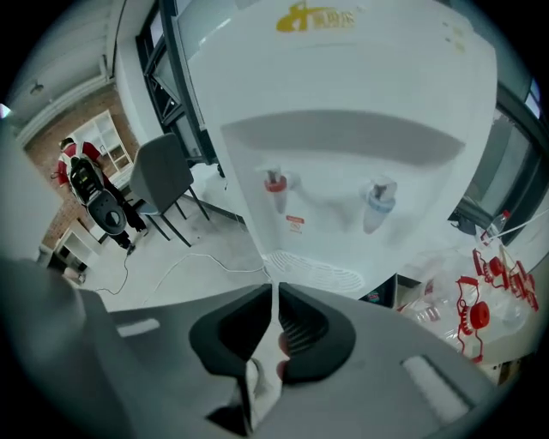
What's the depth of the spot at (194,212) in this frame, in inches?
55.0 in
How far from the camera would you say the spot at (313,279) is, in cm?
27.5 cm
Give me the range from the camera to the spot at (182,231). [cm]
119.2 cm
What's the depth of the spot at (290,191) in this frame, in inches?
7.5 in
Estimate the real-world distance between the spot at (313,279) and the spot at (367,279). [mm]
119 mm
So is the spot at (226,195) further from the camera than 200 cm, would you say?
no
